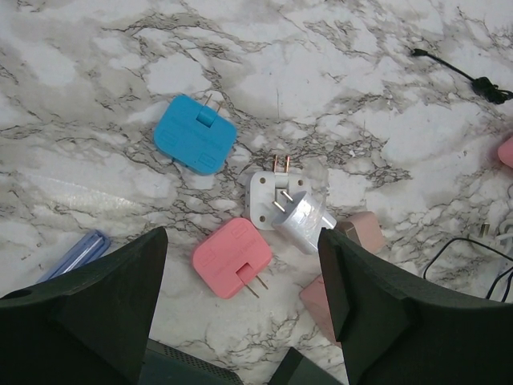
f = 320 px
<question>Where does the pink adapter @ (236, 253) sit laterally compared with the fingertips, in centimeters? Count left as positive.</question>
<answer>1.4</answer>
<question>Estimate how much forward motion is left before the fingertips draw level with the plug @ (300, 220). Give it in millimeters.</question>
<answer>80</answer>
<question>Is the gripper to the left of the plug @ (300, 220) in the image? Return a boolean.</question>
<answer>true</answer>
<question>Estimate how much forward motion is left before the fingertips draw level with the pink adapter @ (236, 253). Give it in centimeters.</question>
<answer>6.1</answer>
